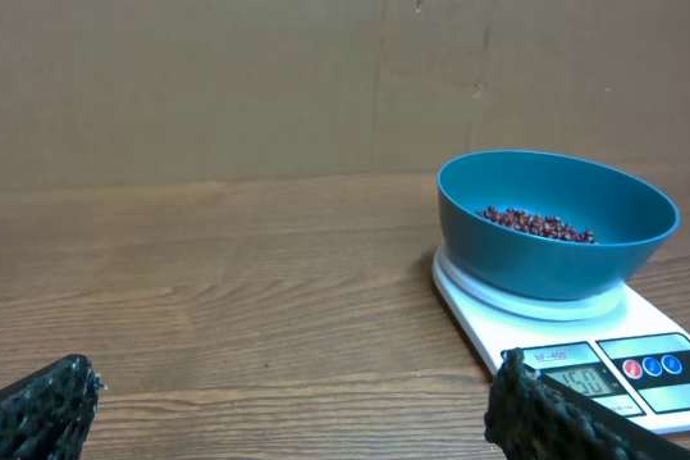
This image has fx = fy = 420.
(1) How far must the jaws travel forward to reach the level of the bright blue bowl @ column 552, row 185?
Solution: 30.1cm
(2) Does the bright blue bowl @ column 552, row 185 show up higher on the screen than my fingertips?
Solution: yes
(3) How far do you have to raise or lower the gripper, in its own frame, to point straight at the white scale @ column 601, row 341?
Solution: down by 12.6cm
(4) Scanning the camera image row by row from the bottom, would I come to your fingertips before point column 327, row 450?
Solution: no
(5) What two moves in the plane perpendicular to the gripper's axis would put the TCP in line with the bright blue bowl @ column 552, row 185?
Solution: right by 23.9cm, down by 6.0cm
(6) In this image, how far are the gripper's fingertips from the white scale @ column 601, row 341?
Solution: 29.4cm
